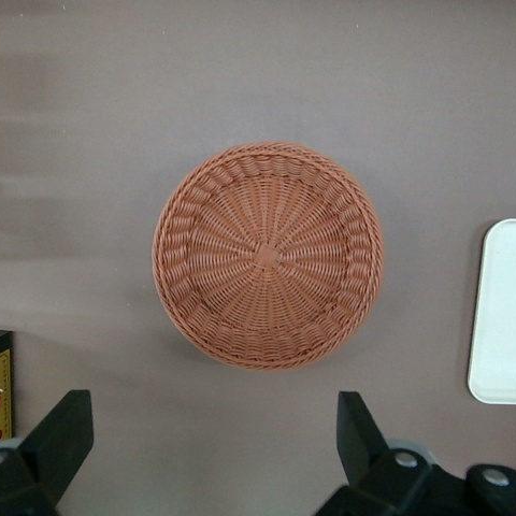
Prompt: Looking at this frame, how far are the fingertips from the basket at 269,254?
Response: 41.5 cm

